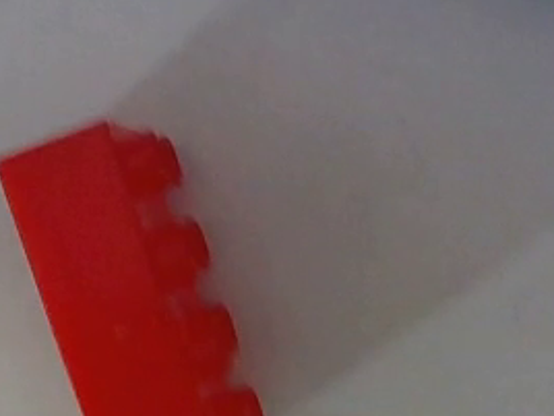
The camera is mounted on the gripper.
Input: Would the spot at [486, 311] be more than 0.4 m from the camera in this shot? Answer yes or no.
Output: No.
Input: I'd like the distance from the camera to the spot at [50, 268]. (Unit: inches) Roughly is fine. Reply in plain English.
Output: In this image, the depth of the spot at [50, 268] is roughly 5 in.
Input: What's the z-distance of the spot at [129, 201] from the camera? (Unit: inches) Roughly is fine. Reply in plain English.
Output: Looking through the camera, the spot at [129, 201] is about 5 in away.
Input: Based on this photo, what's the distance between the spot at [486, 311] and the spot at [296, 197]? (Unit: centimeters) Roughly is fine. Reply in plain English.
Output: The real-world distance between the spot at [486, 311] and the spot at [296, 197] is approximately 4 cm.
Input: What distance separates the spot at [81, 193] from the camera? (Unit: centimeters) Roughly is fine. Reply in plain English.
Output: In this image, the depth of the spot at [81, 193] is roughly 12 cm.
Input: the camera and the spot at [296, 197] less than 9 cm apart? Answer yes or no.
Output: No.
